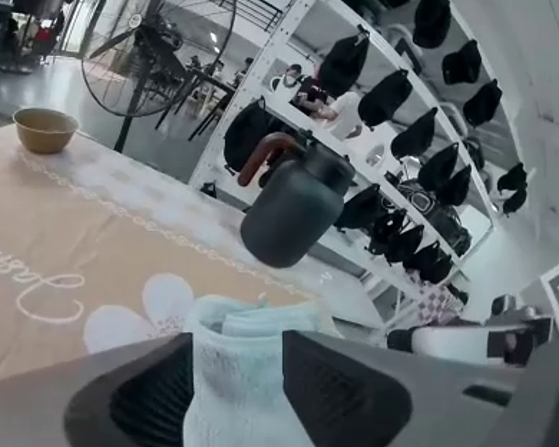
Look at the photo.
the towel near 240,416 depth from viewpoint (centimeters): 15.2
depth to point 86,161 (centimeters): 28.1
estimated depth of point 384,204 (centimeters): 109.4
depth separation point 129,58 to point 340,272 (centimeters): 143.9
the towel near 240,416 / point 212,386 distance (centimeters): 4.0
